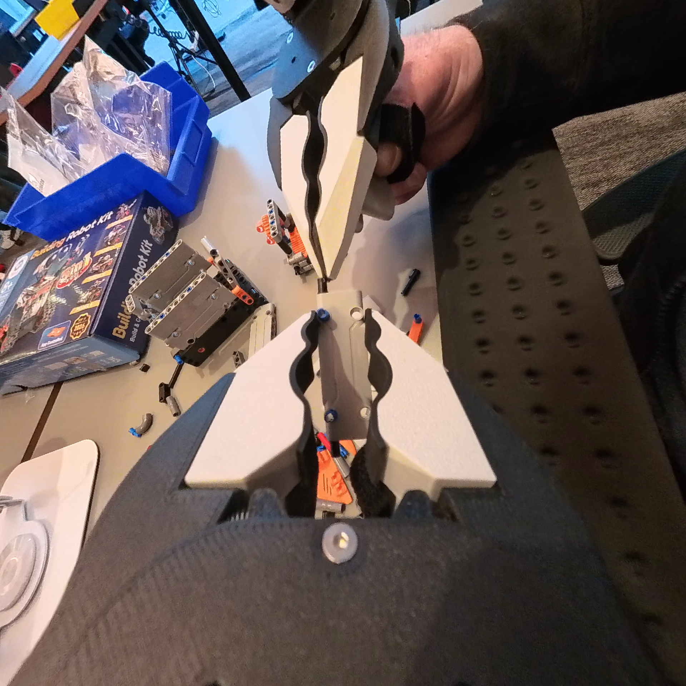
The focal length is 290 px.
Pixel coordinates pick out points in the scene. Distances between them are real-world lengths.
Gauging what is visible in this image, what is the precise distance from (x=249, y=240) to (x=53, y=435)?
346mm

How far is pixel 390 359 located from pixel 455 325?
12.1cm

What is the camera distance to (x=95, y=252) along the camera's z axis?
1.205 ft

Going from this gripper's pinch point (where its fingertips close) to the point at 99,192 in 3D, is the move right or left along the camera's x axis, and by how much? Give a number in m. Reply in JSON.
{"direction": "left", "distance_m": 0.334}

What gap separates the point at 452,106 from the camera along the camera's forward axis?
0.603 feet

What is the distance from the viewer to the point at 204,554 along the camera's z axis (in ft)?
0.156

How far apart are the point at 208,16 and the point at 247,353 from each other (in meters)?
4.859

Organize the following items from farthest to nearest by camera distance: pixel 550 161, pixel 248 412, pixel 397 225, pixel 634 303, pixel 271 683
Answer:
pixel 397 225, pixel 550 161, pixel 634 303, pixel 248 412, pixel 271 683

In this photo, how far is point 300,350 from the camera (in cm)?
10.4

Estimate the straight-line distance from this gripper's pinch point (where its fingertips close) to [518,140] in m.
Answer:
0.225

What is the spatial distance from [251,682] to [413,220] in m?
0.295

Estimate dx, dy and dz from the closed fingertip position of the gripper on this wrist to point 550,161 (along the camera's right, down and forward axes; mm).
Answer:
(157, -122, 66)

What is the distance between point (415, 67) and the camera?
0.162 metres

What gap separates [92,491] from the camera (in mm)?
298

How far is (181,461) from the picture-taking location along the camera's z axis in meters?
0.067

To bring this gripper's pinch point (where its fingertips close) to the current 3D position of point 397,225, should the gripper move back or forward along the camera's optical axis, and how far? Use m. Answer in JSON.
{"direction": "forward", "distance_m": 0.125}

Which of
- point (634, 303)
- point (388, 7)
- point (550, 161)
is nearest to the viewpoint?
point (388, 7)

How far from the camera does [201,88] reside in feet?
8.745

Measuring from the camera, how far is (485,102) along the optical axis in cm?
19.9

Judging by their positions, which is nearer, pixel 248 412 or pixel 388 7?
pixel 248 412

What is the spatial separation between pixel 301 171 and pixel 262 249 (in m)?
0.198

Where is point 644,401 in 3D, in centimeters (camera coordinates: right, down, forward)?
(15.5, 3.0, 14.8)

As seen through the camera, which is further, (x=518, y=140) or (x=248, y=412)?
(x=518, y=140)

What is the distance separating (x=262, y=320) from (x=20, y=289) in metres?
0.425

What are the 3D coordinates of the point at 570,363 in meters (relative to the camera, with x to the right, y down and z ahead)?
(0.130, 0.012, 0.165)

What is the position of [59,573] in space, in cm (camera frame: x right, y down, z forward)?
(-26.6, 21.6, 27.0)
